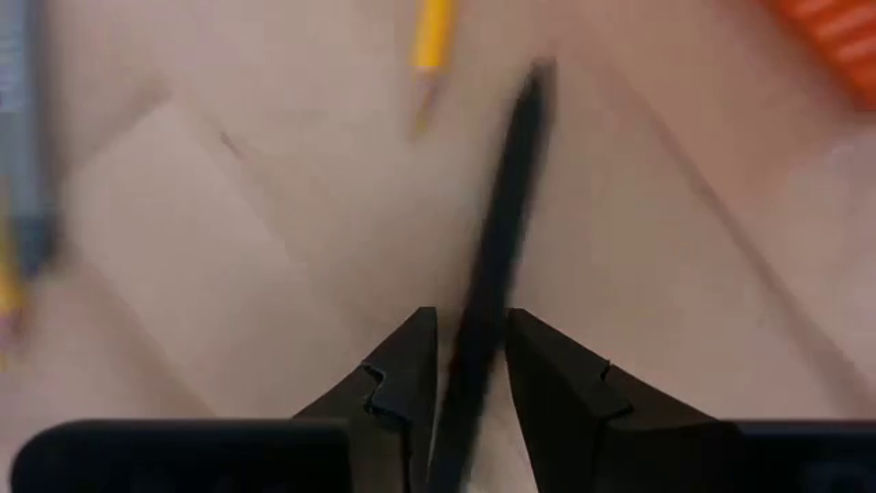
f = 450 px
fingertip line-up move for the black pen seen at [500, 206] - 0.005 metres right and 0.027 metres up
move to the shaft seen at [478, 315] in tool frame - 0.000 metres left, 0.002 metres up and 0.001 metres forward
end effector approach distance the black pen seen at [500, 206] - 0.010 metres
